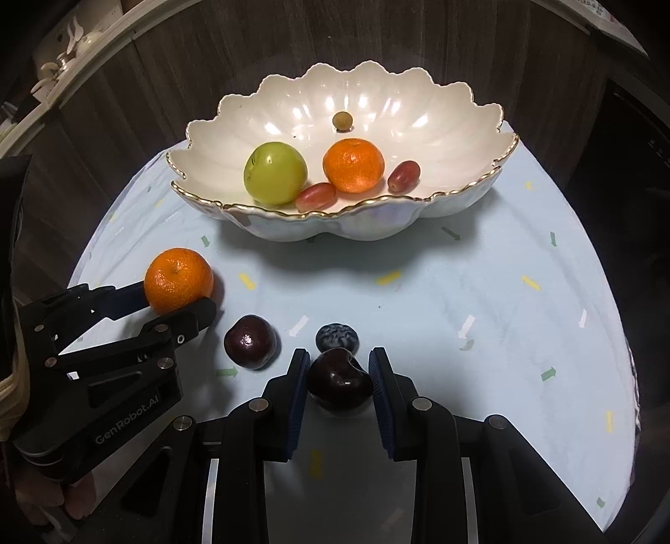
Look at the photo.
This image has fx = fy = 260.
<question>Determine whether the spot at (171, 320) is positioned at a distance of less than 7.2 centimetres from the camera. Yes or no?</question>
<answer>No.</answer>
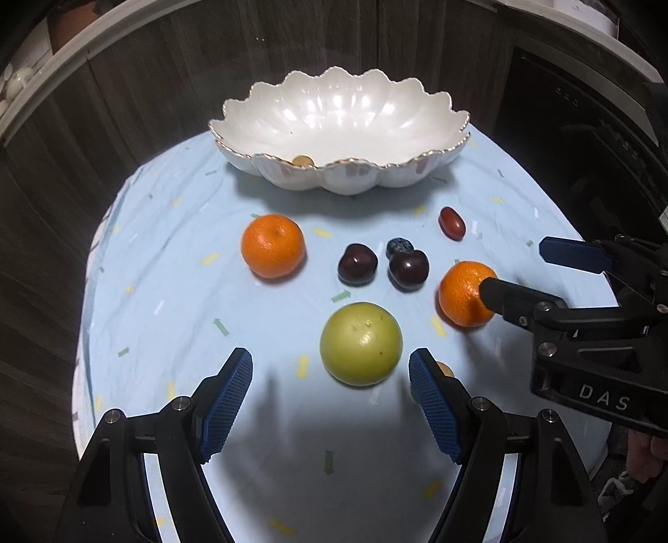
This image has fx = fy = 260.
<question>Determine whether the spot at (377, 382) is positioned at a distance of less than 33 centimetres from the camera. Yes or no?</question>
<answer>Yes.</answer>
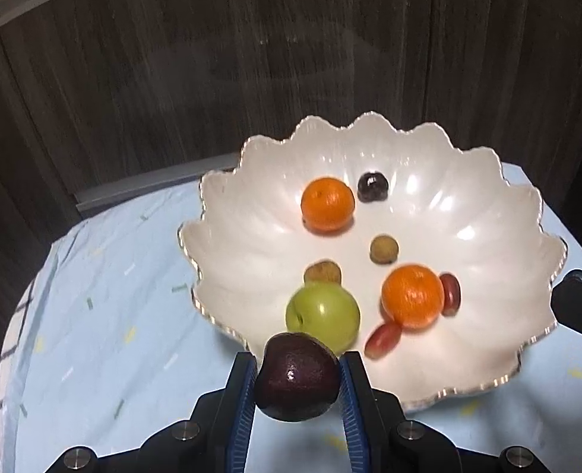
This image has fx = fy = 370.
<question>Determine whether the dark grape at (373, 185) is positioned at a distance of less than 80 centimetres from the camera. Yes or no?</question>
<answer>Yes.</answer>
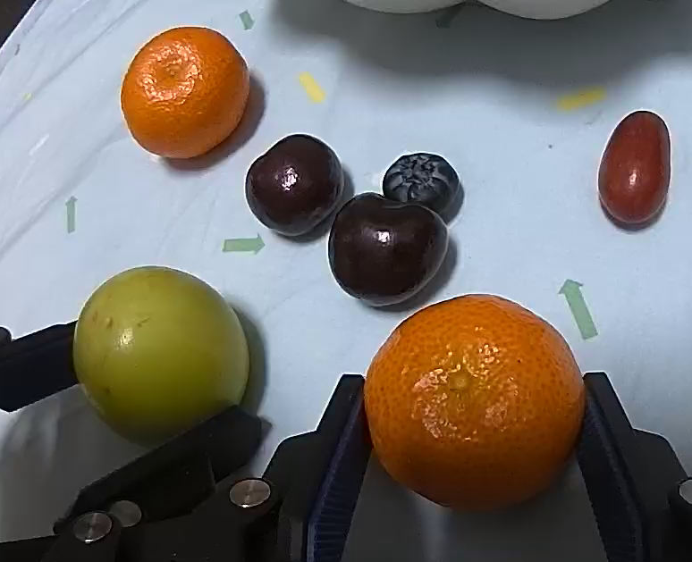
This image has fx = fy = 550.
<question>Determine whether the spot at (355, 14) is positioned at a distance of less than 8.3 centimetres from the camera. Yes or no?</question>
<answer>No.</answer>
